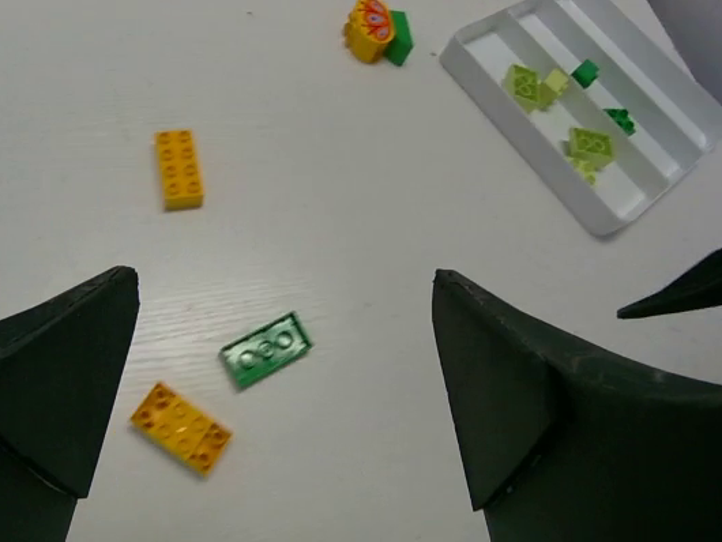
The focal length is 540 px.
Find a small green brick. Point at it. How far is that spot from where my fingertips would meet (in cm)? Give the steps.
Where the fingertips would meet: at (282, 280), depth: about 14.9 cm
Small green brick: at (262, 352), depth: about 39.9 cm
Forward = object depth - fingertip depth = 39.9 - 14.9 = 25.0 cm
Right of the fingertips: about -2.4 cm
Down from the fingertips: about 8.2 cm
Distance = sqrt(forward^2 + right^2 + down^2) = sqrt(25.0^2 + (-2.4)^2 + 8.2^2) = 26.4 cm
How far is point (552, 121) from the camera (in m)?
0.594
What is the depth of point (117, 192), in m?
0.435
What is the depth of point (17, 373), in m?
0.089
